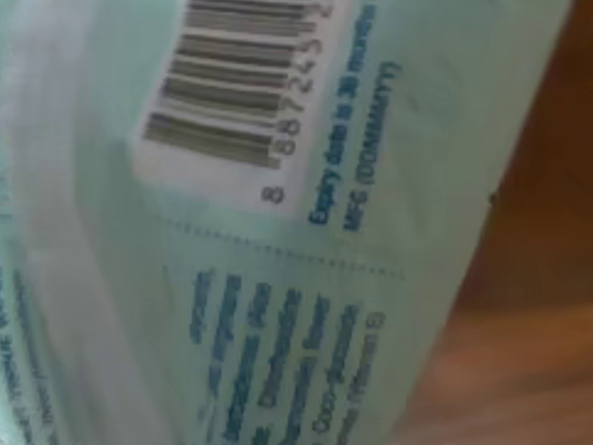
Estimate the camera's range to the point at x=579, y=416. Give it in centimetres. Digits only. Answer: 13.4
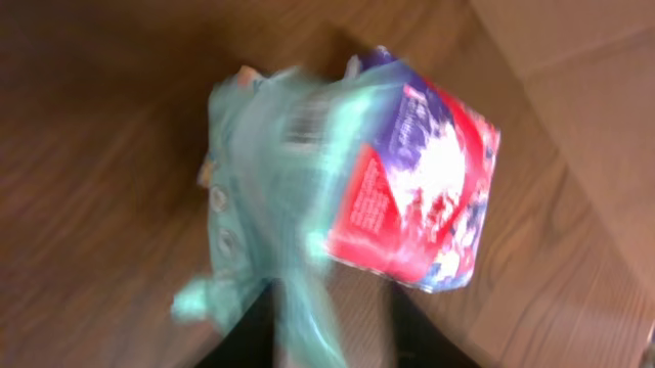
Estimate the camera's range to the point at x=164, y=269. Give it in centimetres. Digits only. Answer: 19.2
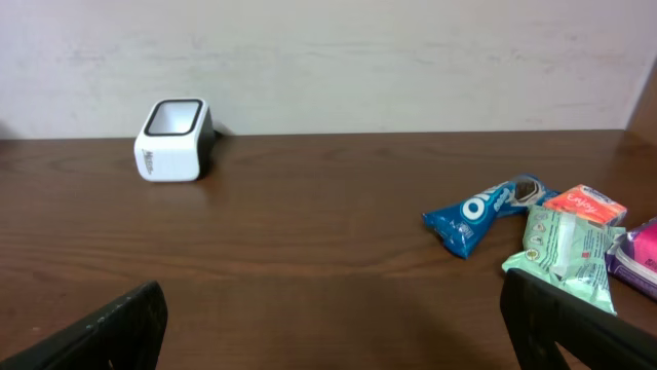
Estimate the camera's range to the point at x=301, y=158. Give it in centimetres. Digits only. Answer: 53.2
